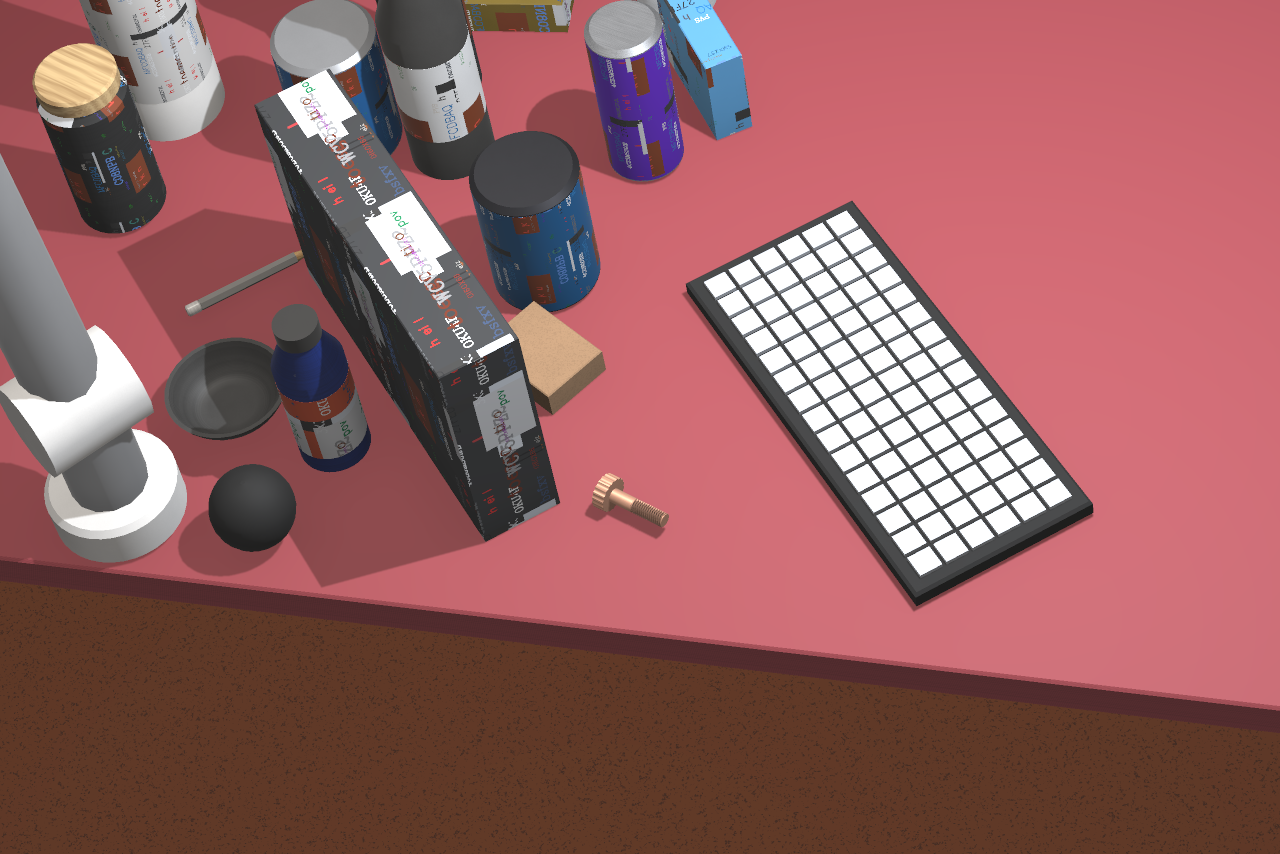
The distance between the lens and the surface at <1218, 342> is 2.17 m.
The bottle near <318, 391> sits 2.13 m from the camera.
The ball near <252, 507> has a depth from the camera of 2.12 m.
